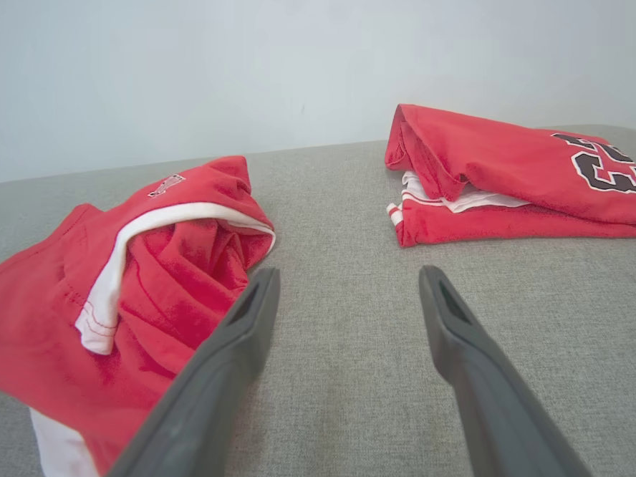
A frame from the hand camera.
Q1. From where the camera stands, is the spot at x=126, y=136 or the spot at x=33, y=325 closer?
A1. The spot at x=33, y=325

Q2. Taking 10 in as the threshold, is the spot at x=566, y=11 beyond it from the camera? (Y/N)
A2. Y

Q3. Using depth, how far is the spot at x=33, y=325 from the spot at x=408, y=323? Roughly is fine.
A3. ~8 in

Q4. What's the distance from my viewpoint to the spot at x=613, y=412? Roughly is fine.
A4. ~5 in

